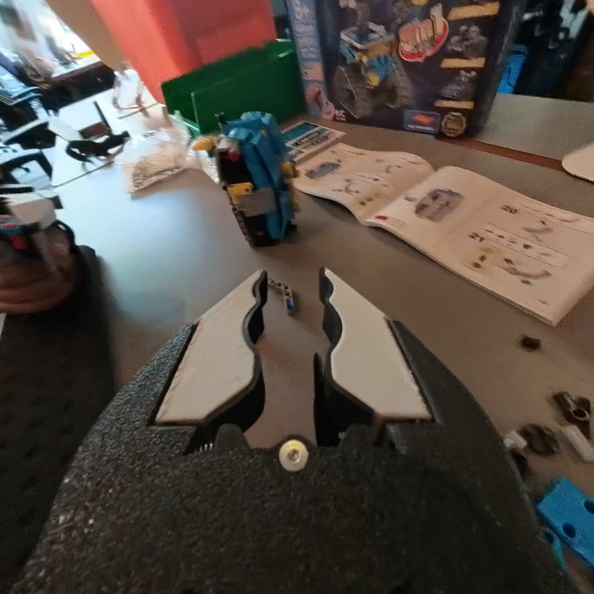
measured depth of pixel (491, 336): 0.184 m
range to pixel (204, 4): 0.512 m
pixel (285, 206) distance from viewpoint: 0.253 m
